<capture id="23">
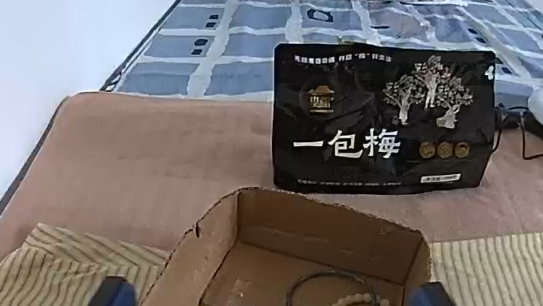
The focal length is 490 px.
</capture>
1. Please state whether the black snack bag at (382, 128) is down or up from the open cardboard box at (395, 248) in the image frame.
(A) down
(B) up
(B)
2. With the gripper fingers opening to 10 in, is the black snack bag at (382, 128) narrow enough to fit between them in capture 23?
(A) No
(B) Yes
(B)
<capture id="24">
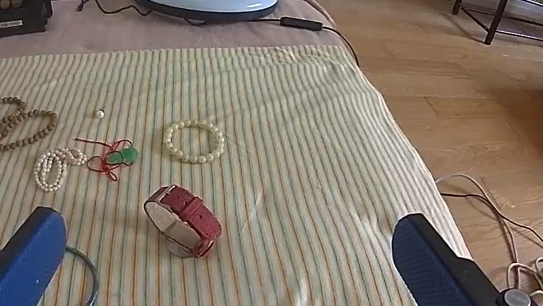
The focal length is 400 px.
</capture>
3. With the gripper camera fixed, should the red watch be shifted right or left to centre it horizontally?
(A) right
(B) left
(A)
